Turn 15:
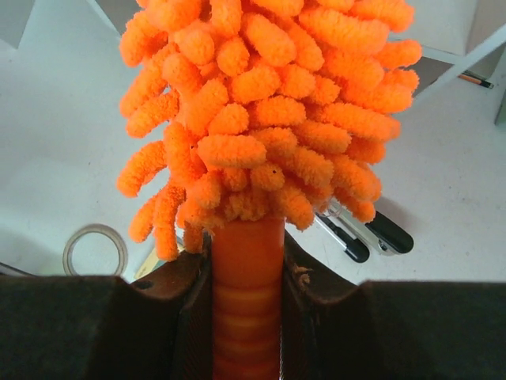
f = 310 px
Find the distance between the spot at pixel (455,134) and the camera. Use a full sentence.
Along the camera's viewing axis, the spot at pixel (455,134) is 465 millimeters out.

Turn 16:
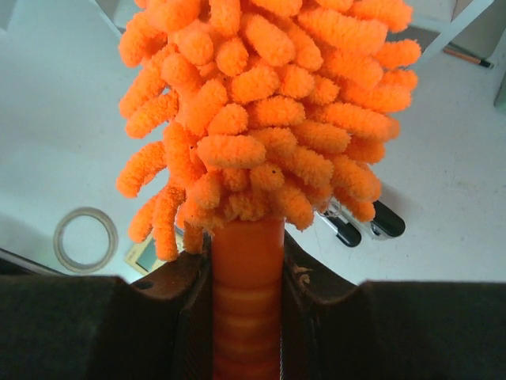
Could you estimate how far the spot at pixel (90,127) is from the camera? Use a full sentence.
The spot at pixel (90,127) has a depth from the camera of 472 millimeters.

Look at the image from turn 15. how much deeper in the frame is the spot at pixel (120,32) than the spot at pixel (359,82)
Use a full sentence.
Compared with the spot at pixel (359,82), the spot at pixel (120,32) is farther from the lens by 263 millimeters.

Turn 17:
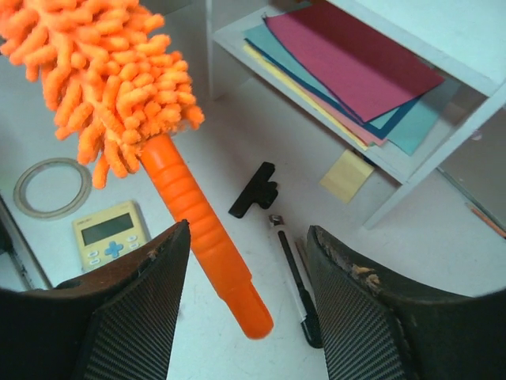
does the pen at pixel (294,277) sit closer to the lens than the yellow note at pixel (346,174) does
yes

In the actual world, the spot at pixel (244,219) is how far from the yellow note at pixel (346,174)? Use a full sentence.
The straight-line distance between the spot at pixel (244,219) and the yellow note at pixel (346,174) is 170 millimeters.

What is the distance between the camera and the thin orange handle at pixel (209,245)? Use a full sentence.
The thin orange handle at pixel (209,245) appears at a camera distance of 180 millimeters.

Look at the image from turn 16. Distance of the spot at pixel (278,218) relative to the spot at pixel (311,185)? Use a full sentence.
The distance from the spot at pixel (311,185) to the spot at pixel (278,218) is 15 millimeters.

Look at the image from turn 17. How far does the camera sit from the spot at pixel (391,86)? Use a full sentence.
The spot at pixel (391,86) sits 380 millimeters from the camera.

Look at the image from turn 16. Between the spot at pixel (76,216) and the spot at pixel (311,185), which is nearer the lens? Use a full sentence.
Of the spot at pixel (311,185) and the spot at pixel (76,216), the one in front from the camera's view is the spot at pixel (311,185).

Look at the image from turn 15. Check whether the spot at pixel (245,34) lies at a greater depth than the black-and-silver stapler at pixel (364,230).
no

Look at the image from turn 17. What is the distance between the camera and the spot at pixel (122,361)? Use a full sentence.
The spot at pixel (122,361) lies at roughly 78 millimeters from the camera.

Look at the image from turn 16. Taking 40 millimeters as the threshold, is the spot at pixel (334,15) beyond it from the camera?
yes

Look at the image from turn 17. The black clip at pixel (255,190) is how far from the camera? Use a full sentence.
The camera sees the black clip at pixel (255,190) at a depth of 437 millimeters.

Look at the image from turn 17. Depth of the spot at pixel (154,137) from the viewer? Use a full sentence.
The camera is separated from the spot at pixel (154,137) by 184 millimeters.

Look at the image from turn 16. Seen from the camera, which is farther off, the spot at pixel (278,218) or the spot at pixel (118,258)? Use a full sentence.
Comparing the spot at pixel (278,218) with the spot at pixel (118,258), the object at greater depth is the spot at pixel (118,258).

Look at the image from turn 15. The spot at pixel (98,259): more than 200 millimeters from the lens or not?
yes

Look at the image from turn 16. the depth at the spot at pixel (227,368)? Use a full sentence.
The spot at pixel (227,368) lies at roughly 102 millimeters from the camera.

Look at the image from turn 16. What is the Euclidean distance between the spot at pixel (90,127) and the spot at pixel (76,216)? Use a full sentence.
The spot at pixel (90,127) and the spot at pixel (76,216) are 136 millimeters apart.

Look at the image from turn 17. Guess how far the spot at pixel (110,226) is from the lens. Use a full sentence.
The spot at pixel (110,226) lies at roughly 388 millimeters from the camera.

